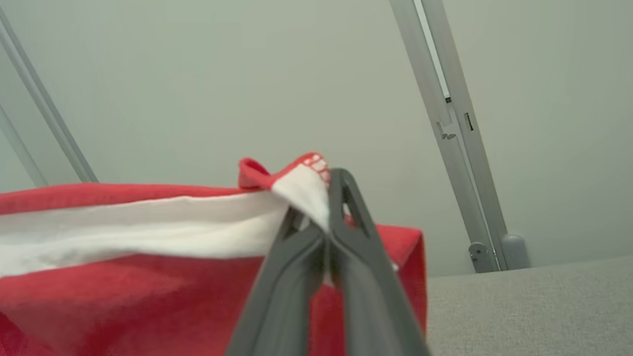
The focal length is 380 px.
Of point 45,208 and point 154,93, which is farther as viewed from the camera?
point 154,93

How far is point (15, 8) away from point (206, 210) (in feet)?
4.158

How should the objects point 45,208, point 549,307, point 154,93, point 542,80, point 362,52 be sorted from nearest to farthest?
point 45,208 < point 549,307 < point 542,80 < point 362,52 < point 154,93

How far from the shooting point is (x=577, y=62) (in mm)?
585

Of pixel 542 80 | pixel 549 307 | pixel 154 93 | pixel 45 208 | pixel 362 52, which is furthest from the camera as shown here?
pixel 154 93

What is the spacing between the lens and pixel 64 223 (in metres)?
0.165

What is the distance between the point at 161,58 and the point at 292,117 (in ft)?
1.168

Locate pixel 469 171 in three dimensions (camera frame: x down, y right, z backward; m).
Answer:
(-0.014, 0.292, -0.727)

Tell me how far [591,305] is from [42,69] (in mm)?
1321

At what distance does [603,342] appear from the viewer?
0.347 metres

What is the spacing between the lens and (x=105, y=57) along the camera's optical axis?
0.937m

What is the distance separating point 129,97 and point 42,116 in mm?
339

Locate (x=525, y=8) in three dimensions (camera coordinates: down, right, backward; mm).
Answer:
(-268, 331, -580)

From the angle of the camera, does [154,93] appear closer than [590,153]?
No

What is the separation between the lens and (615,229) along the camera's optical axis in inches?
26.39

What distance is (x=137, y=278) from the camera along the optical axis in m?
0.148

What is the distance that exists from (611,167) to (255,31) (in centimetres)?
69.2

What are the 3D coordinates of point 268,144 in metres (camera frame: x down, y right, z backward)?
(-0.077, -0.108, -0.859)

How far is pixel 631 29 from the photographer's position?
540mm

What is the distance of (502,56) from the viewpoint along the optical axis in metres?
0.622

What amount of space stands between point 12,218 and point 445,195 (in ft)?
2.298

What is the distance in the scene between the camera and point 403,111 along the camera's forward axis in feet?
2.349

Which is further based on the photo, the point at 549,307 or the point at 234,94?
the point at 234,94
